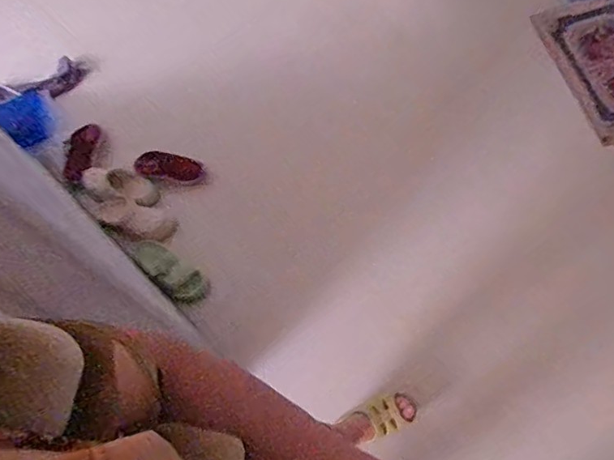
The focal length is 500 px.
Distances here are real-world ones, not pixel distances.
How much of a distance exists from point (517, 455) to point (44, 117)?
1.865 metres

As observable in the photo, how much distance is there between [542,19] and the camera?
1.793 meters

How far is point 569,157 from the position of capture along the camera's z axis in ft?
5.564

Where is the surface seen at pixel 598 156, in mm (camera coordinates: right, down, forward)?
(966, -244, 1606)

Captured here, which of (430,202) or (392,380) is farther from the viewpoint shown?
(430,202)

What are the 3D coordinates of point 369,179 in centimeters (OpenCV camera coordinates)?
(28.2, -22.7, 222.5)

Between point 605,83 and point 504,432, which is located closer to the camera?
point 504,432

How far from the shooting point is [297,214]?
85.72 inches

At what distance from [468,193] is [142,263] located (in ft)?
3.956

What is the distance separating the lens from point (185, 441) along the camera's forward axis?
0.940ft

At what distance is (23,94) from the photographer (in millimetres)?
1739

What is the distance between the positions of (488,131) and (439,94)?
300 millimetres

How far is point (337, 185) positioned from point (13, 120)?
124.0 cm

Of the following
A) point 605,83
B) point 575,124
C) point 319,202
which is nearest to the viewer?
point 605,83

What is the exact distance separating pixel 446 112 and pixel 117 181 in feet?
4.473

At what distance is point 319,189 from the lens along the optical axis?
7.392 ft

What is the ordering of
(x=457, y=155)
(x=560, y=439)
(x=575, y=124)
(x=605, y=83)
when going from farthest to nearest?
(x=457, y=155) > (x=575, y=124) > (x=605, y=83) > (x=560, y=439)

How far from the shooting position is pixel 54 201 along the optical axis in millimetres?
1171

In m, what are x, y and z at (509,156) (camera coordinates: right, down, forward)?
(0.782, -0.283, 1.883)

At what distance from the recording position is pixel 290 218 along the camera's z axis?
2.169 meters

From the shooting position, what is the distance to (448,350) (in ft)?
4.814

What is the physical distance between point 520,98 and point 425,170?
467 millimetres

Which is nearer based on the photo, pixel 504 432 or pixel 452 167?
pixel 504 432
